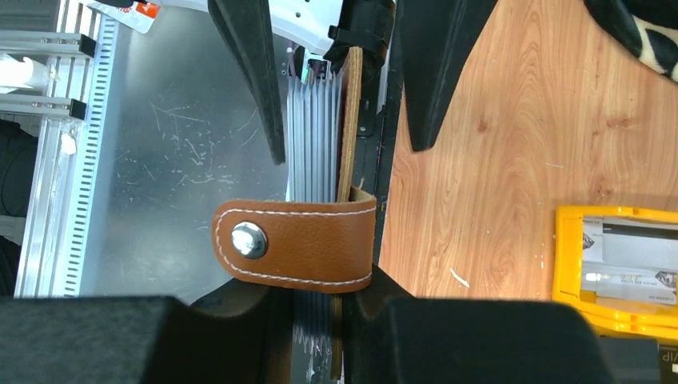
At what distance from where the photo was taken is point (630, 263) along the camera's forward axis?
42.0cm

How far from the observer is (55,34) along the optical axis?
1.883ft

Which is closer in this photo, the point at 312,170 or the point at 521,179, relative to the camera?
the point at 312,170

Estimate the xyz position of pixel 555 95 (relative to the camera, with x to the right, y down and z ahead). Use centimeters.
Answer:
(29.4, -12.6, 45.7)

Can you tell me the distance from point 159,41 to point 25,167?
0.367m

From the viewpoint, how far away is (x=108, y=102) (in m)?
0.576

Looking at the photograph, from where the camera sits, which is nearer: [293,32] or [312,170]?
[312,170]

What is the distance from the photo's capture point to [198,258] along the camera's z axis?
20.89 inches

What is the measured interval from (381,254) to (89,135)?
52.6 centimetres

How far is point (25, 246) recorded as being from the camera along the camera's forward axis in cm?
58.7

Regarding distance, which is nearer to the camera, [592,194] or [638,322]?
[638,322]

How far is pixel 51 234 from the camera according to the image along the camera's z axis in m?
0.581

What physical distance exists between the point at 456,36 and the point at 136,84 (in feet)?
1.994

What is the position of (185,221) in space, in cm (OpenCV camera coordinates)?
(-23.6, 4.9, 53.7)

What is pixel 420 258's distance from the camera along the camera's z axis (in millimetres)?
474

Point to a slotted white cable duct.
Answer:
[89, 161]

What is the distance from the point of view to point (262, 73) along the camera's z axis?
115 millimetres

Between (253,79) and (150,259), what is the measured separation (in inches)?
20.74
